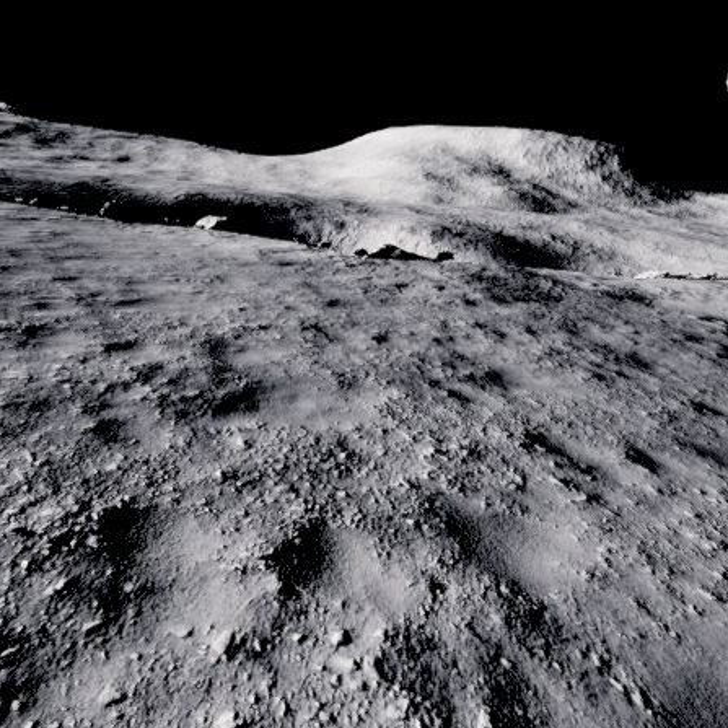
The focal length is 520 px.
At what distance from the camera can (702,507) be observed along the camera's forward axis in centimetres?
483

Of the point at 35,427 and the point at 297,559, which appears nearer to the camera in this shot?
the point at 297,559

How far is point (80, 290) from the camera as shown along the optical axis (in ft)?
27.1

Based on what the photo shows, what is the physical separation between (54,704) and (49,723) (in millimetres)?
76

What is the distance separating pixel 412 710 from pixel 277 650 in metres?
0.61

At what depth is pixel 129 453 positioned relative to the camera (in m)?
3.71

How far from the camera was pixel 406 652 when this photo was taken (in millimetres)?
2516

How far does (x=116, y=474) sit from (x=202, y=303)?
19.0ft

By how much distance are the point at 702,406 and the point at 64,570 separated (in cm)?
860

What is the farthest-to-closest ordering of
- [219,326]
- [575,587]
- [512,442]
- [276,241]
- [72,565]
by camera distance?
1. [276,241]
2. [219,326]
3. [512,442]
4. [575,587]
5. [72,565]

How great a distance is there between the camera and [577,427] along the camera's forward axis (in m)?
6.23

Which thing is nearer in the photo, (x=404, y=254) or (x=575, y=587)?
(x=575, y=587)

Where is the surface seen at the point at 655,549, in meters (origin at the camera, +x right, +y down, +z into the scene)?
(2.01, 1.28, 3.94)

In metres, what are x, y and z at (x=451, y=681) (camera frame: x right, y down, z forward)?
(0.37, 1.39, 2.42)

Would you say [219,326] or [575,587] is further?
[219,326]

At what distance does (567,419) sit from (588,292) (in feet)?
43.4

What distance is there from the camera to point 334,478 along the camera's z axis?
13.1 feet

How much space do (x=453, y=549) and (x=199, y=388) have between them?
303 centimetres

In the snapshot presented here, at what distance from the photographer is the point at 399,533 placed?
136 inches

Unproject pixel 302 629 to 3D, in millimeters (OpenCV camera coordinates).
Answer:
(-301, 1239, 2497)

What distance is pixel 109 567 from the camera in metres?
2.58

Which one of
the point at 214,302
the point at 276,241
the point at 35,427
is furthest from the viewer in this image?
the point at 276,241

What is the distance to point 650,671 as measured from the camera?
2768 millimetres
